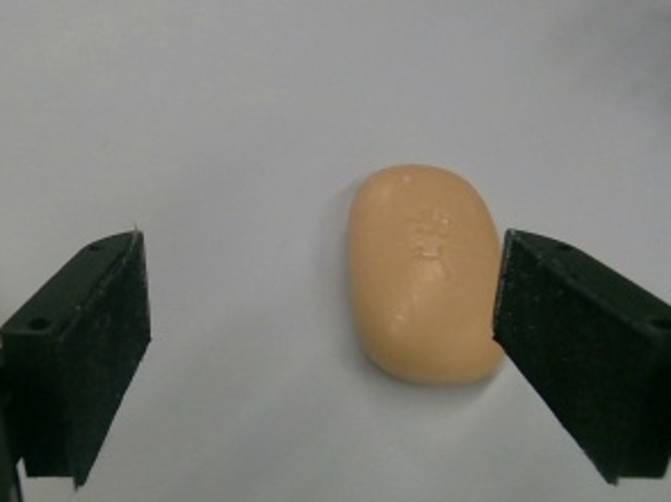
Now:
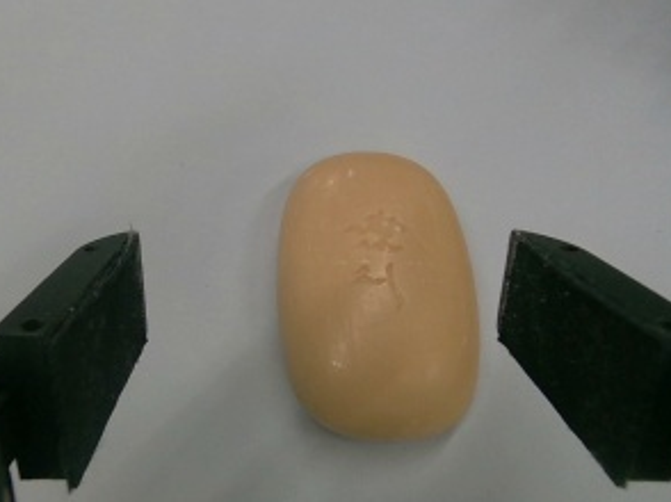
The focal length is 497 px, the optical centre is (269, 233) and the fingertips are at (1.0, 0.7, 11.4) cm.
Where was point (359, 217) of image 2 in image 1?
[414, 212]
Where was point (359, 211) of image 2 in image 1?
[414, 207]
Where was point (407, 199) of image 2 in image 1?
[452, 200]
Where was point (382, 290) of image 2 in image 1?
[434, 266]
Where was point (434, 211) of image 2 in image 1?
[473, 210]
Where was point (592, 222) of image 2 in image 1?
[601, 230]
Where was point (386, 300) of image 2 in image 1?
[437, 272]
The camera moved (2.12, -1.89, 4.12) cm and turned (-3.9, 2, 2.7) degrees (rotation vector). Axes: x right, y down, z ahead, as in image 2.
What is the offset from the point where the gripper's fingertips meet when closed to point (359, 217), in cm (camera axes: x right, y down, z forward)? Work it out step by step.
In image 1: (414, 212)
Lens distortion: small
With the camera's turn undone = (414, 212) rotated by (3.9, -2, -2.7) degrees = (394, 172)
Parallax in y = 172 - 217 = -45 px
Pixels from centre = 172 - 233 = -61 px
Depth = (focal length * move down - pixels from centre * move ahead) / parallax = (497 * (-1.89) - (-61) * 4.12) / (-45) = (-939.33 - (-251.32)) / (-45) = -688.01 / (-45) = 15.3 cm
Right of the camera = (x - centre x) * depth / focal length = (359 - 269) * 15.3 / 497 = 2.8 cm
Down from the camera = (y - centre y) * depth / focal length = (217 - 233) * 15.3 / 497 = -0.5 cm
Offset = (right, down, depth) - fingertips = (2.8, -0.5, 15.3) - (1.0, 0.7, 11.4) = (1.8, -1.2, 3.9) cm
If I closed now, would that point be between the fingertips? no
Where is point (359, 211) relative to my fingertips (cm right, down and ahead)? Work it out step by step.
In image 1: (414, 207)
Lens distortion: small
With the camera's turn undone = (414, 207) rotated by (3.9, -2, -2.7) degrees = (394, 167)
Parallax in y = 167 - 211 = -44 px
Pixels from centre = 167 - 233 = -66 px
Depth = (focal length * move down - pixels from centre * move ahead) / parallax = (497 * (-1.89) - (-66) * 4.12) / (-44) = (-939.33 - (-271.92)) / (-44) = -667.41 / (-44) = 15.2 cm
Right of the camera = (x - centre x) * depth / focal length = (359 - 269) * 15.2 / 497 = 2.8 cm
Down from the camera = (y - centre y) * depth / focal length = (211 - 233) * 15.2 / 497 = -0.7 cm
Offset = (right, down, depth) - fingertips = (2.8, -0.7, 15.2) - (1.0, 0.7, 11.4) = (1.8, -1.4, 3.8) cm
If I closed now, would that point be between the fingertips? no
